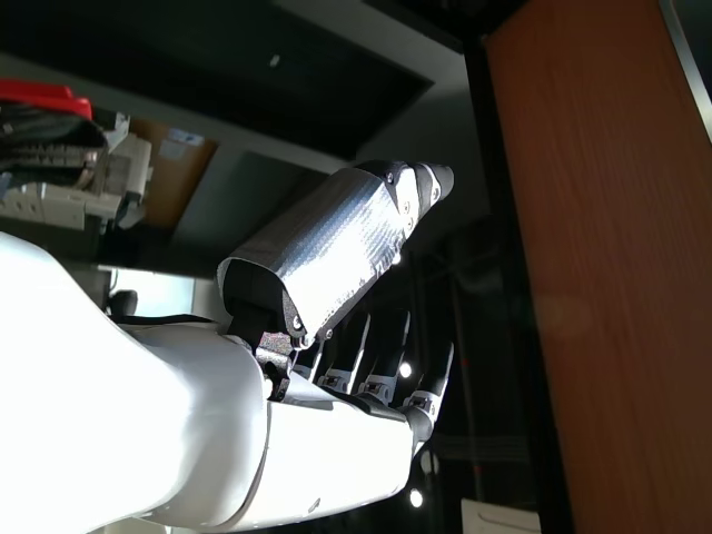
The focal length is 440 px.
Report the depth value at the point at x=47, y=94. 1093 mm
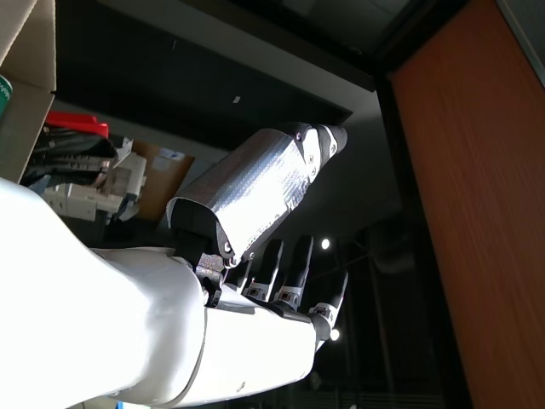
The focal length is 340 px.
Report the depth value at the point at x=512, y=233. 517 mm
